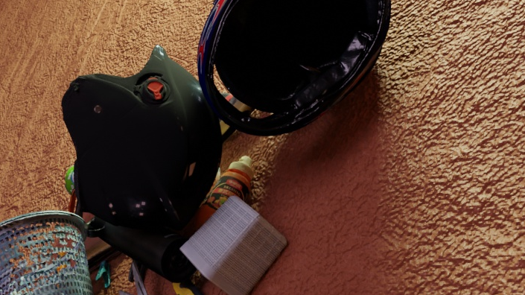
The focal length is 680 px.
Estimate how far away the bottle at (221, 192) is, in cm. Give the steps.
Edges: (245, 155), (196, 229)
True size across the line of sight ~ 13.5 cm
Size in the image = sqrt((245 - 196)**2 + (229 - 155)**2) = 89 px
Distance from the camera = focal length * true size / size in the image = 680 * 13.5 / 89 = 103.1 cm
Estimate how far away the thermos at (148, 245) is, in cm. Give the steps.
Edges: (93, 218), (193, 274)
True size across the line of sight ~ 18.1 cm
Size in the image = sqrt((193 - 93)**2 + (274 - 218)**2) = 115 px
Distance from the camera = focal length * true size / size in the image = 680 * 18.1 / 115 = 107.0 cm
